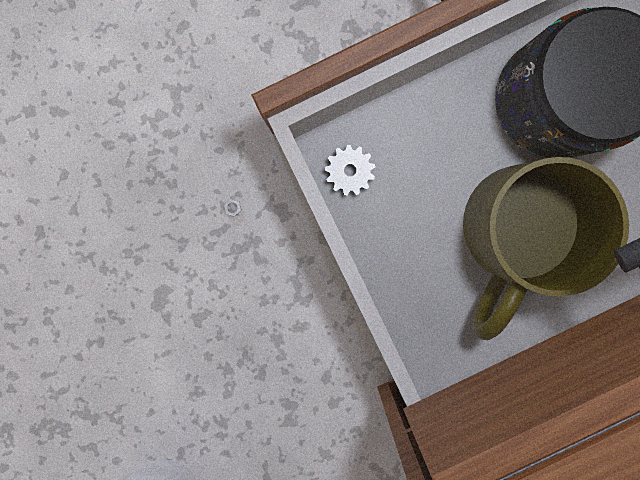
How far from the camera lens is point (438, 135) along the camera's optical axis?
2.142ft

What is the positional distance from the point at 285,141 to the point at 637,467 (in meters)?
0.254

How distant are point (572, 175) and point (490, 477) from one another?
10.20 inches

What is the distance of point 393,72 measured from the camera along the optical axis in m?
0.547

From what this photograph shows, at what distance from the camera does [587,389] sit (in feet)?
1.310

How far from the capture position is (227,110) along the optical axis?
66.2 cm

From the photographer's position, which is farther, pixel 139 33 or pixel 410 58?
pixel 139 33

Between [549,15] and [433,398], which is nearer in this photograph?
[433,398]

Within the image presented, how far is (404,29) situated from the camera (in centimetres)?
52.1

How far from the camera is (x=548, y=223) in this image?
25.61 inches

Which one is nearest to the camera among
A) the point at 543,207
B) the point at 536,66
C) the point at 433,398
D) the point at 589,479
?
the point at 589,479

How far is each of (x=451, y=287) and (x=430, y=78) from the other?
0.428 ft

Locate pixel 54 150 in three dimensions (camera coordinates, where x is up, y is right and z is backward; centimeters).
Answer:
(5.6, -16.7, -66.3)

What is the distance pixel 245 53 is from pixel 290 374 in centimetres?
20.5

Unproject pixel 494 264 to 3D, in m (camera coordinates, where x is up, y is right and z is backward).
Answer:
(-0.013, 0.096, -0.577)

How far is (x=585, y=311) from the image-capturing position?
65.6 centimetres

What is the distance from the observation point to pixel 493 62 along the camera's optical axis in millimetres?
652
